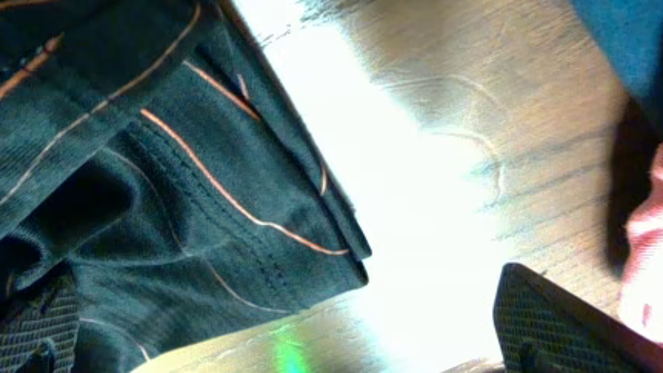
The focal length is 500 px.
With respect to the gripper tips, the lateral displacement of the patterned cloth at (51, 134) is 1.3 in to the left.
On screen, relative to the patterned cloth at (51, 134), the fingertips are lower.
